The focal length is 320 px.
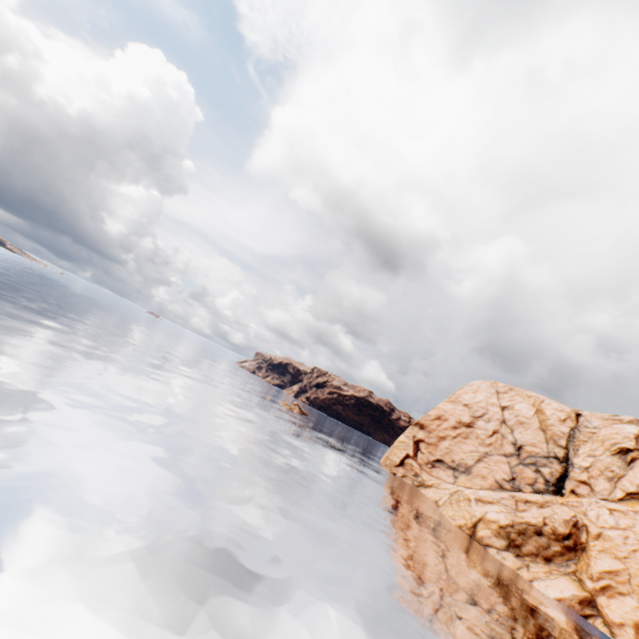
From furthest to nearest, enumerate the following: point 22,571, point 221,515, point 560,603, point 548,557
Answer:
point 548,557
point 560,603
point 221,515
point 22,571

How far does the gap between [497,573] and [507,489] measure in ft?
105

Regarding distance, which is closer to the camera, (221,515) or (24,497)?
(24,497)

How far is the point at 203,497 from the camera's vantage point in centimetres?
1766

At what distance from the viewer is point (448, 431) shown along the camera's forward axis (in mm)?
69062

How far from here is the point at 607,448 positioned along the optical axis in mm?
46250

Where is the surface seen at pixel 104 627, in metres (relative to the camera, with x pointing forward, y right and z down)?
(8.55, -5.76, 8.25)

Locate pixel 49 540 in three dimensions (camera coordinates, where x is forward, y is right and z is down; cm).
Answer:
(1034, -874, 715)

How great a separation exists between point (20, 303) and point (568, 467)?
91.8m

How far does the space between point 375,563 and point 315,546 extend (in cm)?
469

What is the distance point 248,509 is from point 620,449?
53219 millimetres

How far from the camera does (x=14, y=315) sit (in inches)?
1507

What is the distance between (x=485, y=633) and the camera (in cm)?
1802

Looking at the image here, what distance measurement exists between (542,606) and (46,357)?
4787 cm

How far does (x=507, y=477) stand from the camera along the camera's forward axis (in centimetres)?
5825

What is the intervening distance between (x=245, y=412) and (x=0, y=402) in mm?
32535

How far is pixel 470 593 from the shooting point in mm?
22344

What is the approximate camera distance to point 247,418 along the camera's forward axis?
145ft

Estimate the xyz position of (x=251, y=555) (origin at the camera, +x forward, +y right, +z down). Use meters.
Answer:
(14.65, -3.14, 10.83)

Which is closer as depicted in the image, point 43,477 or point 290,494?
point 43,477

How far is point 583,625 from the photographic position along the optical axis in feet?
89.4

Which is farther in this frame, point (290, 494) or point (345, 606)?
point (290, 494)

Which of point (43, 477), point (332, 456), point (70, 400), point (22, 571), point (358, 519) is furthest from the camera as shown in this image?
point (332, 456)
